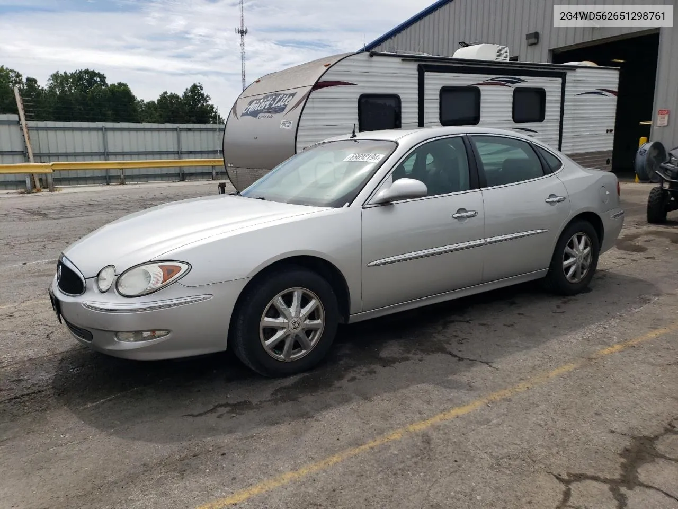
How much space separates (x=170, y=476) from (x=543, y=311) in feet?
11.4

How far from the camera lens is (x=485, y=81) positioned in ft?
32.5

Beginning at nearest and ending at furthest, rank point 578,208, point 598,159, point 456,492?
point 456,492 < point 578,208 < point 598,159

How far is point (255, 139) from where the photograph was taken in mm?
9305

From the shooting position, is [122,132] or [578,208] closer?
[578,208]

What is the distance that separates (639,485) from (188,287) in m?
2.45

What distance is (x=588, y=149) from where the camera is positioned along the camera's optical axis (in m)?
12.0

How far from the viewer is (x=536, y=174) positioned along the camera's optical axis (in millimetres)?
5082

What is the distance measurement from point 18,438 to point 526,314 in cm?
380

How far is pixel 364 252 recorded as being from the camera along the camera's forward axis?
391cm

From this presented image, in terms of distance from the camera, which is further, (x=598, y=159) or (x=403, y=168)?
(x=598, y=159)

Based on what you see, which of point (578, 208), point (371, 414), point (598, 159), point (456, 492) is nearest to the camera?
point (456, 492)

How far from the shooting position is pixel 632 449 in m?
2.85

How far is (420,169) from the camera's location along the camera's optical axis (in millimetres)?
4406

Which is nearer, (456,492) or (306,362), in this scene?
(456,492)

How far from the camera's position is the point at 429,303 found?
14.4 feet

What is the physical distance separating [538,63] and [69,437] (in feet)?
33.4

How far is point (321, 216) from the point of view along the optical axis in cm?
383

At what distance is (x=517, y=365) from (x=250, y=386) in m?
1.76

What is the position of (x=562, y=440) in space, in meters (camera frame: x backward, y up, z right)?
(-2.92, -0.94, 1.13)

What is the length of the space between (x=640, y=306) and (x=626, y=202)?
837 centimetres

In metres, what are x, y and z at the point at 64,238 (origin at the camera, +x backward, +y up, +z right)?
(-9.09, 0.24, -4.29)

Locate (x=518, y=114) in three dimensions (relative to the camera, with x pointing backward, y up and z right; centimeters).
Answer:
(-1046, 252, 323)
